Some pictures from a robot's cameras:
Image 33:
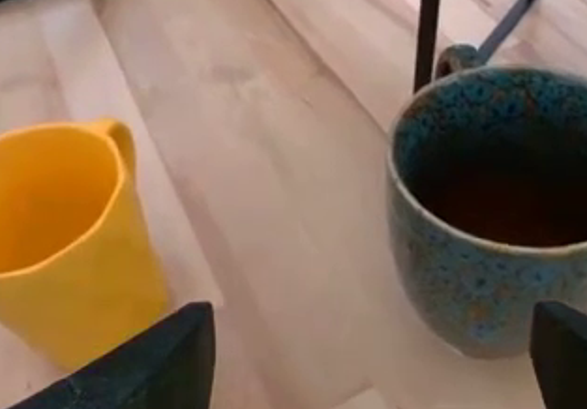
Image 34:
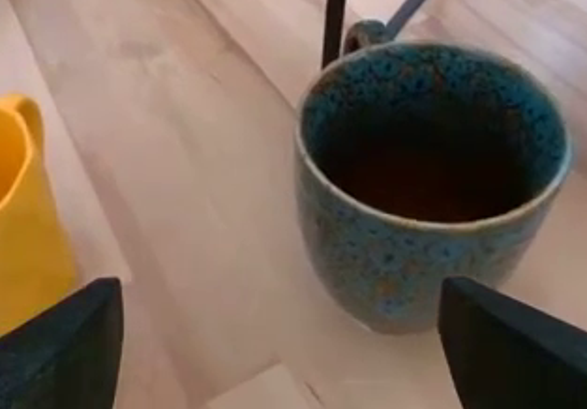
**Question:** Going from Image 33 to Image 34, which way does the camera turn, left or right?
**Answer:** right

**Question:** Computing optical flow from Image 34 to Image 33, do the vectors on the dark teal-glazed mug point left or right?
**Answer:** right

